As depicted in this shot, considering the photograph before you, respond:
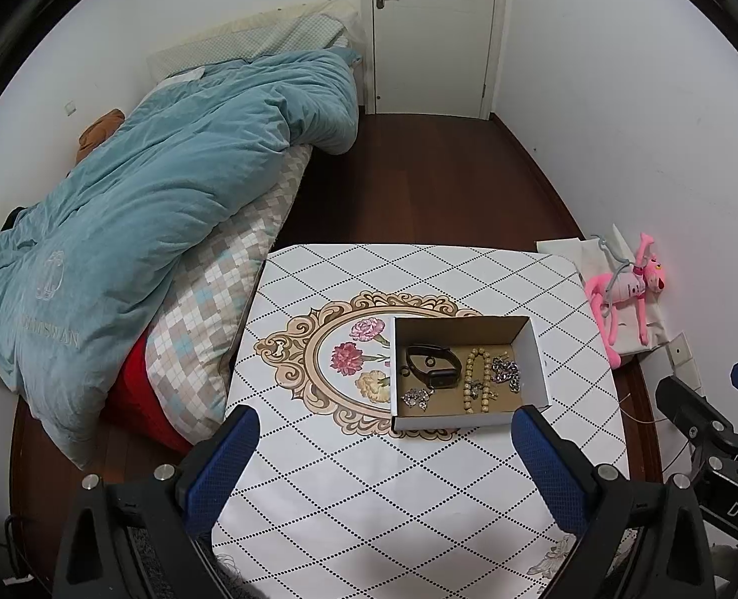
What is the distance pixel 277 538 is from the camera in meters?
0.27

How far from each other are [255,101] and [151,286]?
1.463ft

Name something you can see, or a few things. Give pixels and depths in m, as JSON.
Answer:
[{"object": "table", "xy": [360, 503], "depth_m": 0.292}]

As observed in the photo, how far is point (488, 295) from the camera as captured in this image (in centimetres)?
45.2

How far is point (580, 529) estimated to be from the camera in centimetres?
4.9

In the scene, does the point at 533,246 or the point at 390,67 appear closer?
the point at 533,246

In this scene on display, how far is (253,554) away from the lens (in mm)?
250

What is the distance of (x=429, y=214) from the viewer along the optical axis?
1.24m

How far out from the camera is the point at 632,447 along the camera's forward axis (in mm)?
613

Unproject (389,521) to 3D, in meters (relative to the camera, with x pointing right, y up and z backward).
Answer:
(0.020, -0.247, -0.277)

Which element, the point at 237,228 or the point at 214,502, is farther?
the point at 237,228

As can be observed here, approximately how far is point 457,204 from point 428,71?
1212 mm

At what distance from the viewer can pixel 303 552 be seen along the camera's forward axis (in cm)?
25.6

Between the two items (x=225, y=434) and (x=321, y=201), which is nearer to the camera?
(x=225, y=434)

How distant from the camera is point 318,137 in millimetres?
817

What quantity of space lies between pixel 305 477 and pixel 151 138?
1.07 m

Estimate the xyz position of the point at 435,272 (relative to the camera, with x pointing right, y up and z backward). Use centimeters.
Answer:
(10.5, 4.3, -48.1)

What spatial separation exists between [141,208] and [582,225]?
4.682ft
